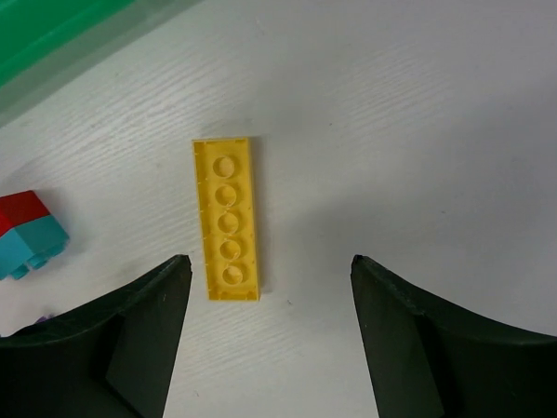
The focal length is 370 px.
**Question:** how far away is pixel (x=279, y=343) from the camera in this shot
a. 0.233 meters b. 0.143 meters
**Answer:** a

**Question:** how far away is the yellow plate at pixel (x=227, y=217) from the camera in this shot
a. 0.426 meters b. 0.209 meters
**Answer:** b

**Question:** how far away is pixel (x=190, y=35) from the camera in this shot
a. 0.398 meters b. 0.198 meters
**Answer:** b

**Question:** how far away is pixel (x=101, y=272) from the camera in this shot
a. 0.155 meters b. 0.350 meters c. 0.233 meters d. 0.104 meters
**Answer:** c

